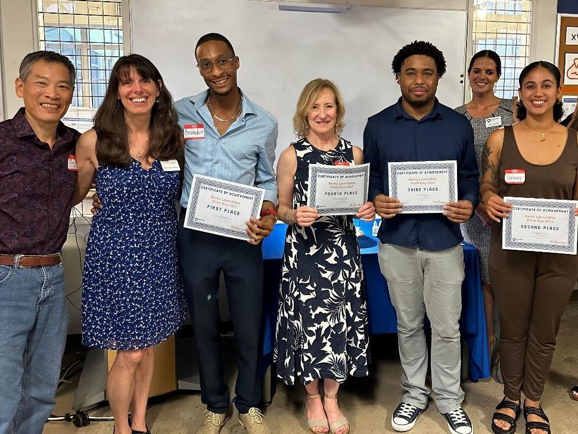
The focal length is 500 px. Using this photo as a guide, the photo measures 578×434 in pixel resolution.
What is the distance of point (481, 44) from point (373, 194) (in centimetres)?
237

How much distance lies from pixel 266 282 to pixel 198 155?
0.78 m

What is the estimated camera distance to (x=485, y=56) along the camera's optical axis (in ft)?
10.0

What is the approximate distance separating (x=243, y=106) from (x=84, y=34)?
1.76 m

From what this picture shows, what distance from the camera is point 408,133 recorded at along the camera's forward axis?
2295 mm

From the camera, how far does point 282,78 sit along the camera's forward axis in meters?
3.68

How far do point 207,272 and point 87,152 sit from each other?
703 mm

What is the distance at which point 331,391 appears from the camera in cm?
246

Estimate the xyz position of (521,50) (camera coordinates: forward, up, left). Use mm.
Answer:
(4137, 1368, -1913)

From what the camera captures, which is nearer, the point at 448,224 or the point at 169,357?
the point at 448,224

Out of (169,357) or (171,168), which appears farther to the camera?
(169,357)

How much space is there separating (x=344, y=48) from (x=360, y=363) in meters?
2.37

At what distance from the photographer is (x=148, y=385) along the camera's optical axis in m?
2.28

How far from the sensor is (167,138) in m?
2.08

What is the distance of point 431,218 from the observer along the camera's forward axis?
2295 mm

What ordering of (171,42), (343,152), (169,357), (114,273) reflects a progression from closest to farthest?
(114,273)
(343,152)
(169,357)
(171,42)

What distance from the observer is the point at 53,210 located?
1.78 m

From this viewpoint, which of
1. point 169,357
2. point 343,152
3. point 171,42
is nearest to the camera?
point 343,152

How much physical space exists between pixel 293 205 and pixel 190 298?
637 millimetres

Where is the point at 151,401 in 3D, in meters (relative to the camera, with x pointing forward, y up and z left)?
(2.78, -1.02, 0.76)

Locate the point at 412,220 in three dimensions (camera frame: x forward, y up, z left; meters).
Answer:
(2.31, -0.02, -0.57)

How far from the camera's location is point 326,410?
251 cm
